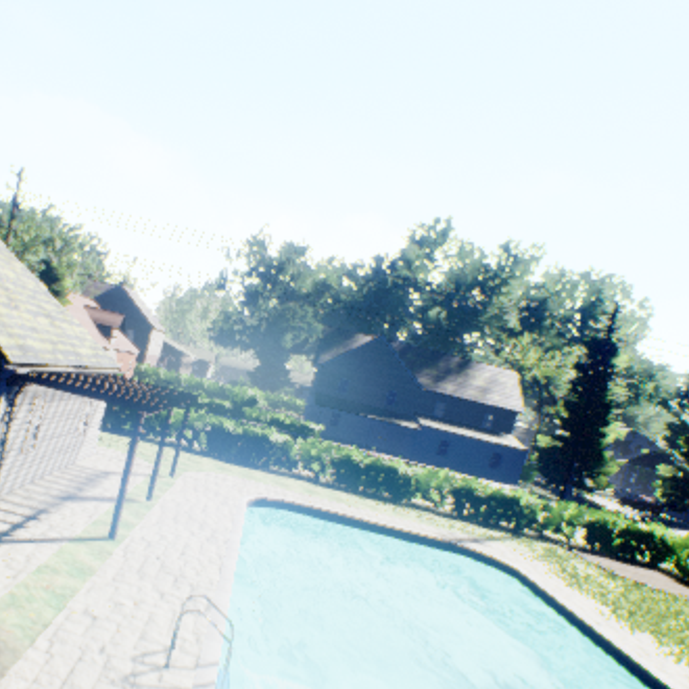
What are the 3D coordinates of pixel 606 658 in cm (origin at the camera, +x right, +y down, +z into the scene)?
(653, 814, 1780)

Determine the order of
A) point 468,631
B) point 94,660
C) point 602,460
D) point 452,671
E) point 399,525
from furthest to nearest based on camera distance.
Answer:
point 602,460, point 399,525, point 468,631, point 452,671, point 94,660

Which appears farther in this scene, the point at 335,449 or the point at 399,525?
the point at 335,449

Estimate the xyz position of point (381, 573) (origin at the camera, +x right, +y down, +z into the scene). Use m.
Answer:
(1.31, 8.92, 25.61)

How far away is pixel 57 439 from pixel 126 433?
44.3 feet

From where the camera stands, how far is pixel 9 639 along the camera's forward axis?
27.5 feet

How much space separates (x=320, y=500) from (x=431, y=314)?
53.5 meters

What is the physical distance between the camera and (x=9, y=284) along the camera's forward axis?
17.6m

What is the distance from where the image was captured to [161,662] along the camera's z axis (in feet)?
29.8

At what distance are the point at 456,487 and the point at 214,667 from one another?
84.3ft

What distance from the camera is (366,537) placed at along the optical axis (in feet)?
84.1

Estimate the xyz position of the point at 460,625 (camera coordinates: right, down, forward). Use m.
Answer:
(4.20, 10.63, 25.19)

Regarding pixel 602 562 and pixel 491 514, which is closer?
pixel 602 562

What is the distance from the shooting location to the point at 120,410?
32000 millimetres

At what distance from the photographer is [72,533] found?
13.8 meters

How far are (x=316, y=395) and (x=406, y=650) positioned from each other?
47999 millimetres

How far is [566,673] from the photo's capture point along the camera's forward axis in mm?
19271

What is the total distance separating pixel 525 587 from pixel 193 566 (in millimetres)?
13541

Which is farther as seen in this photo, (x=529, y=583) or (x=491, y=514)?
(x=491, y=514)

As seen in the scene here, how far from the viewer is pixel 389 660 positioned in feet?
62.4

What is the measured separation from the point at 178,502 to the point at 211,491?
125 inches

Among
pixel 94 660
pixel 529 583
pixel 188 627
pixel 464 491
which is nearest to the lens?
pixel 94 660

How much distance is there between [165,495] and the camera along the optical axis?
66.5 feet
